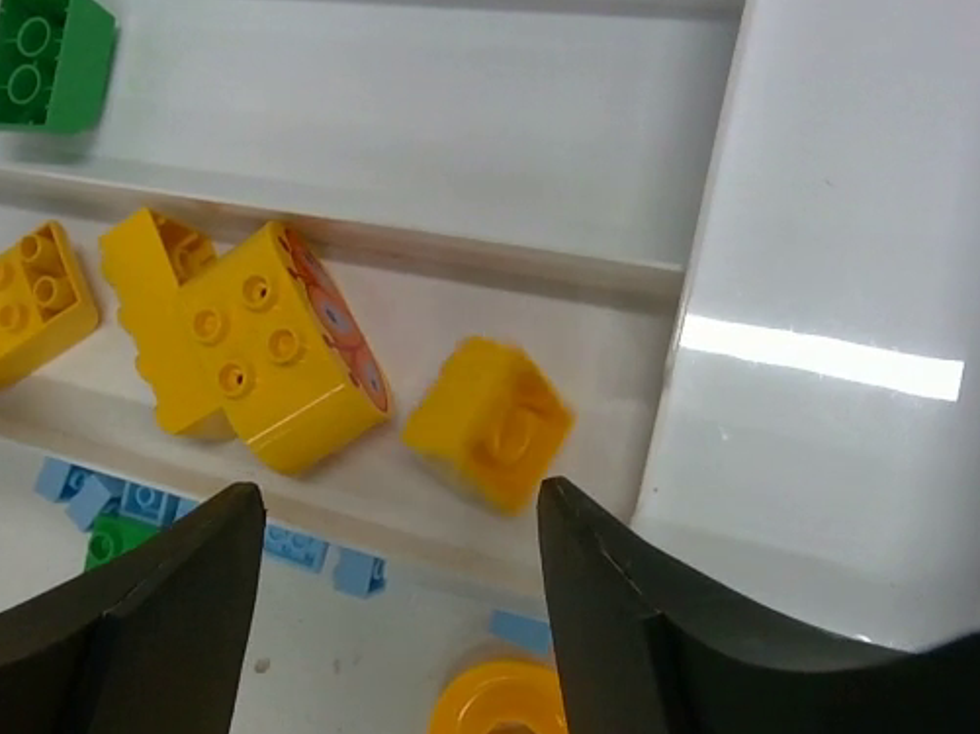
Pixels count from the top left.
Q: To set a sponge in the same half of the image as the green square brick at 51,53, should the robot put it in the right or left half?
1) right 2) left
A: 2
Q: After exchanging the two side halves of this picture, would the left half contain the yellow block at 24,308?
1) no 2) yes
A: 1
